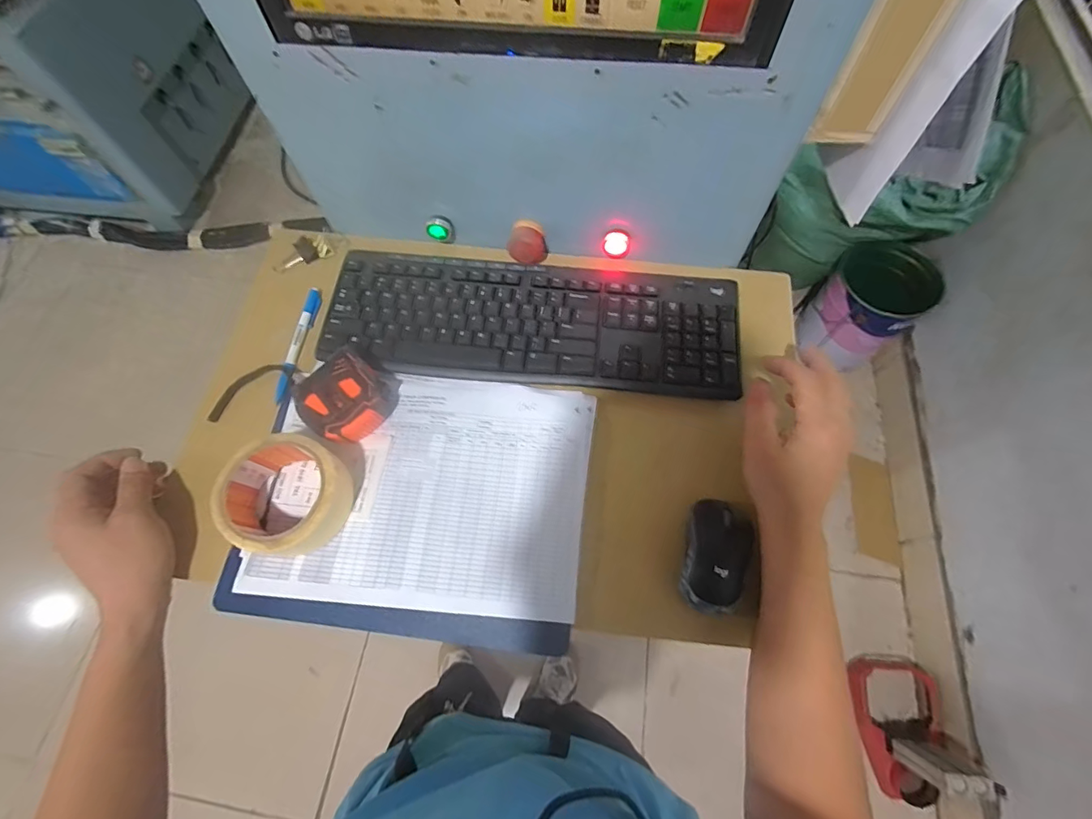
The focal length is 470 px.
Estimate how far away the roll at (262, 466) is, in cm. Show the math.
Opposite edges: (210, 495), (355, 495)
Actual size parallel to the image plane ≈ 12.8 cm
Size in pixels = 355 - 210 = 145 px
Depth = focal length × actual size / size in pixels = 470 × 12.8 / 145 = 41.5 cm
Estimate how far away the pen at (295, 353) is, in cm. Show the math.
Opposite edges: (317, 289), (277, 405)
Actual size parallel to the image plane ≈ 13.1 cm
Size in pixels = √((317 - 277)² + (405 - 289)²) = 123 px
Depth = focal length × actual size / size in pixels = 470 × 13.1 / 123 = 50.1 cm
